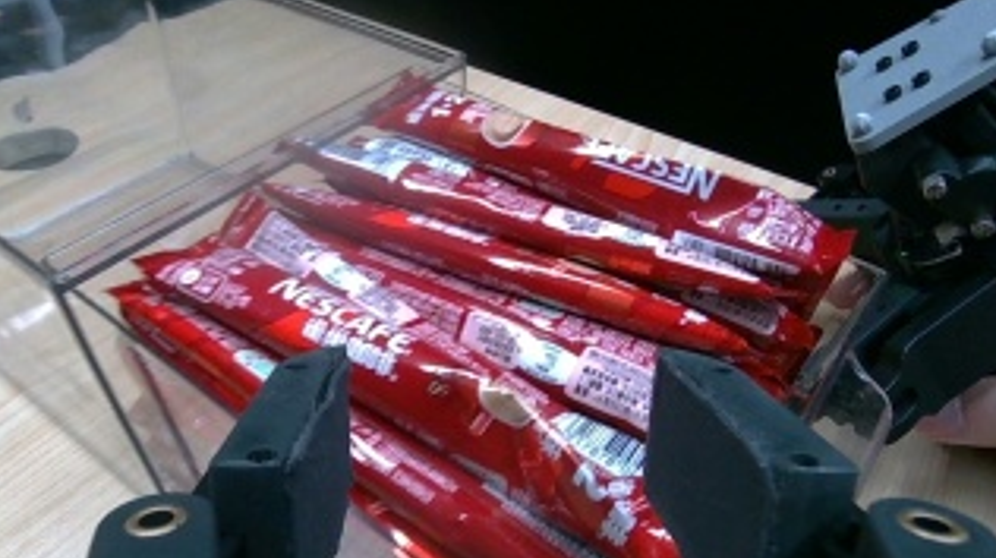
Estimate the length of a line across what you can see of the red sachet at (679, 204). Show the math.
True size: about 13.1 cm
Opposite edges: (424, 92), (836, 273)
Apparent size = sqrt((836 - 424)^2 + (273 - 92)^2) = 450 px
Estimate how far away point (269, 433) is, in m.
0.078
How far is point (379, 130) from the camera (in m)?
0.212
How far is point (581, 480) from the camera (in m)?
0.124
